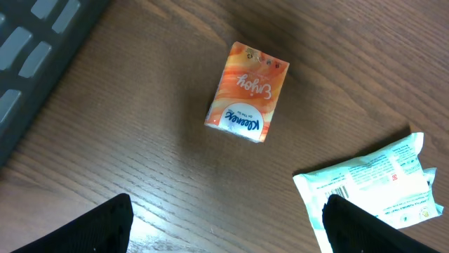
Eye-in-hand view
Sliding the camera sideways to get the barcode at (340, 189) out of the shot quickest, which way should it move, right or left?
Answer: left
As the wrist camera sees it, which direction, right or left, takes the gripper away from contact with the barcode at (340, 189)?
Answer: left
